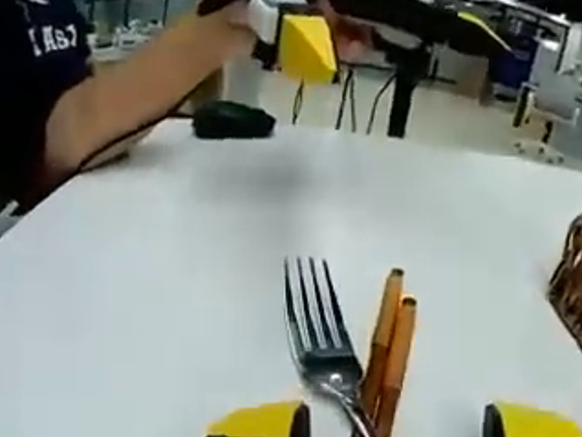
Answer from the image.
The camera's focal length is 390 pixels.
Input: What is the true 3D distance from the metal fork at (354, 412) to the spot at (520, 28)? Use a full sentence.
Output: distance from the metal fork at (354, 412) to the spot at (520, 28) is roughly 596.8 cm
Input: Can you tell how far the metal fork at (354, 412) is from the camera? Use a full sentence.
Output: In this image, the depth of the metal fork at (354, 412) is roughly 12.5 cm.
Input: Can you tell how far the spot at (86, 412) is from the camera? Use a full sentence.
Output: Relative to the camera, the spot at (86, 412) sits at a depth of 12.0 cm.
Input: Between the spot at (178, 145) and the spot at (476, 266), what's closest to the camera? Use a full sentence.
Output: When the spot at (178, 145) and the spot at (476, 266) are compared by distance to the camera, the closer is the spot at (476, 266).
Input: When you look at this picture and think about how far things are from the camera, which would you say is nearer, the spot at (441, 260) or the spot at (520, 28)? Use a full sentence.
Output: Between the spot at (441, 260) and the spot at (520, 28), the lens is nearest to the spot at (441, 260).
